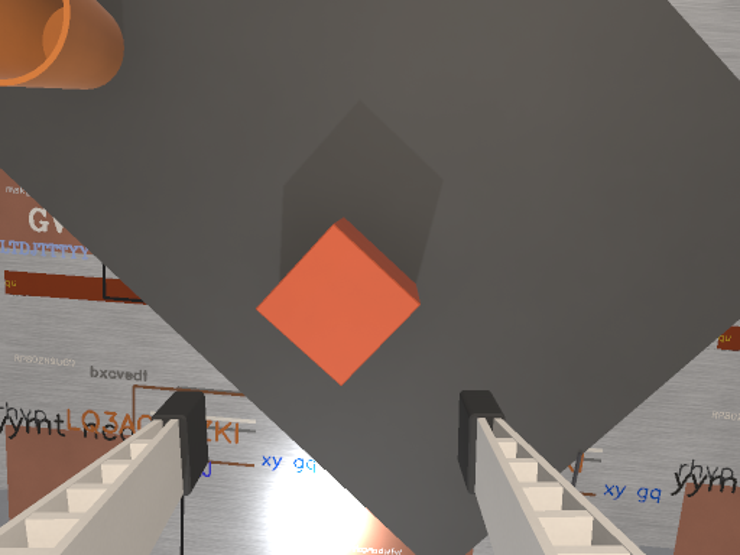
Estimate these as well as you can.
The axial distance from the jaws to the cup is 158 mm.
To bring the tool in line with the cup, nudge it left.
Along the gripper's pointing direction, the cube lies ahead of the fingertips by 149 mm.
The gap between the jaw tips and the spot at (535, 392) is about 249 mm.
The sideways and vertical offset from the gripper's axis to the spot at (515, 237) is 101 mm right and 29 mm up.
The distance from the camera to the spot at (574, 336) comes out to 355 mm.
